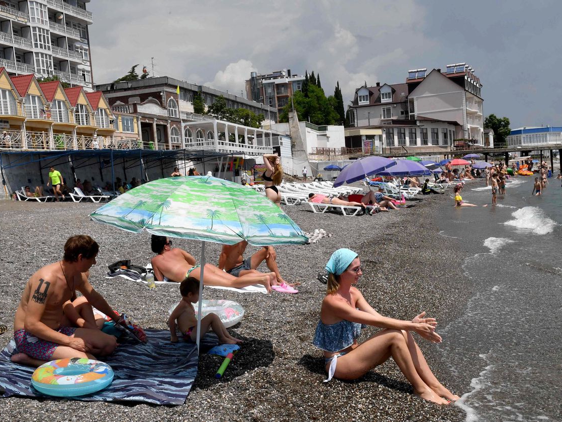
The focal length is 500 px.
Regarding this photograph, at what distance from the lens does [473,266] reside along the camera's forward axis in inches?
406

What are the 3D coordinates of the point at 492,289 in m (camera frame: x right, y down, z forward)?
(3.44, 1.28, 8.33)

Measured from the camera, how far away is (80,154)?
24992 millimetres

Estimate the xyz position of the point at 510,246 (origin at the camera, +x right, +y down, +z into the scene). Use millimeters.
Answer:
(5672, 880, 12612)

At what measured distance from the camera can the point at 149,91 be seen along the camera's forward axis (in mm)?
48748

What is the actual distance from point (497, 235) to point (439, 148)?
194ft

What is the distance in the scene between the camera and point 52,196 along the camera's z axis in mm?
22672

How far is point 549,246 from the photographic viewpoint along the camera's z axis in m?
12.5

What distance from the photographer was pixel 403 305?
289 inches

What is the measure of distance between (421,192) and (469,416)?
106 feet

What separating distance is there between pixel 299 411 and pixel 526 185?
44765 mm

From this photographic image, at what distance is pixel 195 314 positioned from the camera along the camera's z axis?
5348 mm

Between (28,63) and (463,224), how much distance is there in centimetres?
4185

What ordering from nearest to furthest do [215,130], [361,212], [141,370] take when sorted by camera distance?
[141,370] → [361,212] → [215,130]

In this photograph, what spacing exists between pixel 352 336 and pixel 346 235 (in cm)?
990

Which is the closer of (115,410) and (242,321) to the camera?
(115,410)

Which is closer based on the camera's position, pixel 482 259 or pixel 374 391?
pixel 374 391

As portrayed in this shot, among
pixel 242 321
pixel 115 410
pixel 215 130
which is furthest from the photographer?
pixel 215 130

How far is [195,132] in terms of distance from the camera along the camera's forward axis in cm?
3615

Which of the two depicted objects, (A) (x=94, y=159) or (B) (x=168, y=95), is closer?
(A) (x=94, y=159)

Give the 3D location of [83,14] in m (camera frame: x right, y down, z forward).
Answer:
(-20.29, -20.19, 51.45)

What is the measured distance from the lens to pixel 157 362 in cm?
466

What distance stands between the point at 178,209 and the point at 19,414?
1847mm
